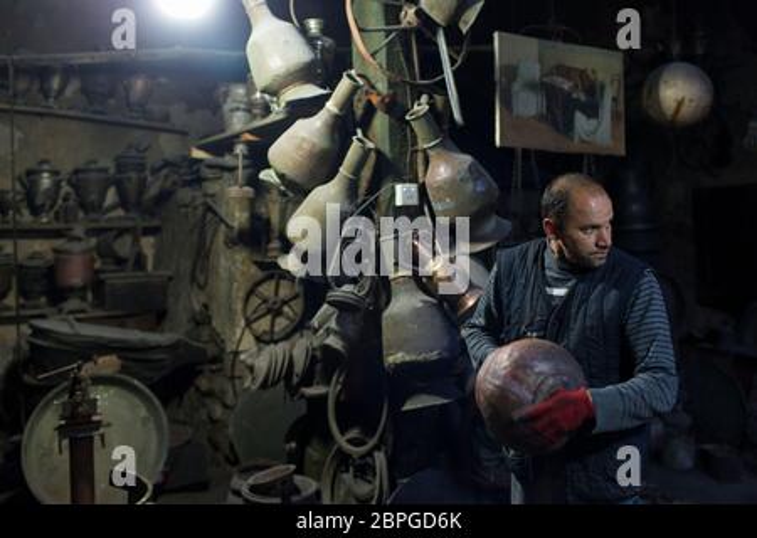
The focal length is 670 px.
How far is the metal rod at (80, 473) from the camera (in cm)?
320.1
